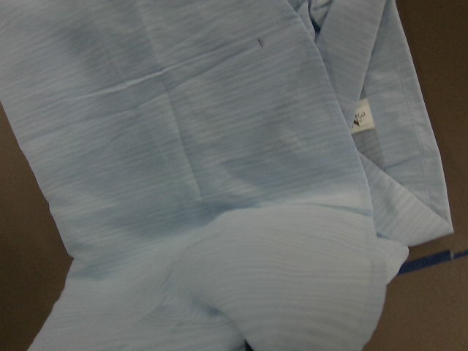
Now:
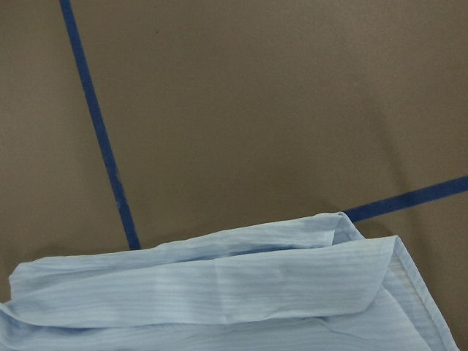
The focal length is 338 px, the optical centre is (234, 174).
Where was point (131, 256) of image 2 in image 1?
out of view
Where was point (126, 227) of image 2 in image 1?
out of view
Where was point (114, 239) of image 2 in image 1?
out of view
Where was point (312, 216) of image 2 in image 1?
out of view
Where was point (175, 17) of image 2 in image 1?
out of view
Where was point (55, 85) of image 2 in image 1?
out of view
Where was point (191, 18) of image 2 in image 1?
out of view
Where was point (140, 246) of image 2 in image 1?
out of view
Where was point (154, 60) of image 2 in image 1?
out of view
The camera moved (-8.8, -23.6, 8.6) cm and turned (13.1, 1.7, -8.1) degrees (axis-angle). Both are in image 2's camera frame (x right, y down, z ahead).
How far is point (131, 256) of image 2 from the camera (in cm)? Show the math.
Match in image 1: out of view, so can't triangulate
Estimated depth ≈ 26.9 cm
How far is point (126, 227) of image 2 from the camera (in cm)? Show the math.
Match in image 1: out of view, so can't triangulate
Estimated depth ≈ 27.6 cm
